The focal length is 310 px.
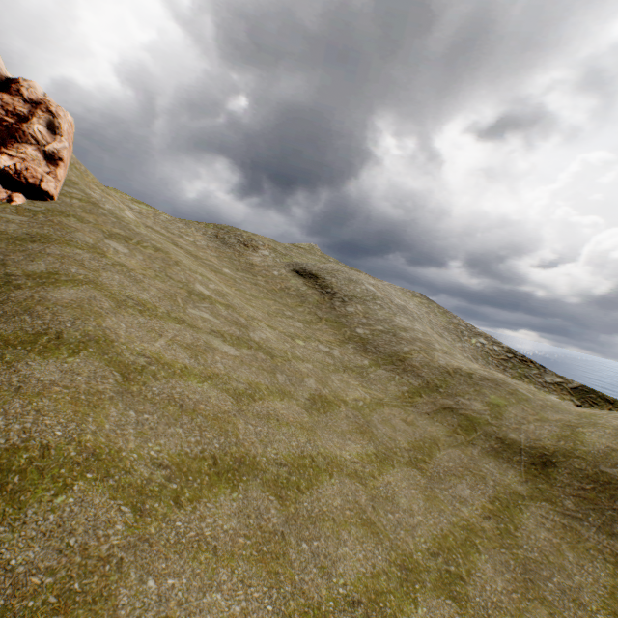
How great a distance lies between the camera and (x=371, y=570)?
6.58 m

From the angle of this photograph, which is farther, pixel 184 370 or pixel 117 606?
pixel 184 370

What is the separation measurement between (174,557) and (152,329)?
21.4 feet

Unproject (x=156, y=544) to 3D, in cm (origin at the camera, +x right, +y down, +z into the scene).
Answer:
(-246, 380, 499)

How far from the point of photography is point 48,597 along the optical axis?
12.8ft

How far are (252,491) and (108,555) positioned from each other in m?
2.99

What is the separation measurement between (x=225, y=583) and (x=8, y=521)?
3.31 meters

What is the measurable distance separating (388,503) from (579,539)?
19.9 feet

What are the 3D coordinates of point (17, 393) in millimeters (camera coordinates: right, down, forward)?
(-5300, 1538, 5625)

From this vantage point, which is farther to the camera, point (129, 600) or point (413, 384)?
point (413, 384)

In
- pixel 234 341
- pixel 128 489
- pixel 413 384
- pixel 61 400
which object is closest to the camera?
pixel 128 489

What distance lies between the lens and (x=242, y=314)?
16.2m

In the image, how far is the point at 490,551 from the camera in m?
8.41

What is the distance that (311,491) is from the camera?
7828 mm

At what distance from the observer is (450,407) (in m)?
15.7

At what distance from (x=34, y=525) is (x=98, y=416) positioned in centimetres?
200

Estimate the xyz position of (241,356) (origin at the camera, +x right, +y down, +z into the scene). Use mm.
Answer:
(-2628, 1872, 12102)

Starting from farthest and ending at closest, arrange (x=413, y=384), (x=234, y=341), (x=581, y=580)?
(x=413, y=384)
(x=234, y=341)
(x=581, y=580)

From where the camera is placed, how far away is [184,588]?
471 cm

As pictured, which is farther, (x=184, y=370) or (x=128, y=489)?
(x=184, y=370)

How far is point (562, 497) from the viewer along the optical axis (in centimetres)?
1053

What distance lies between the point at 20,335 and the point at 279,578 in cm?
741

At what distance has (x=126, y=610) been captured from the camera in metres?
4.13
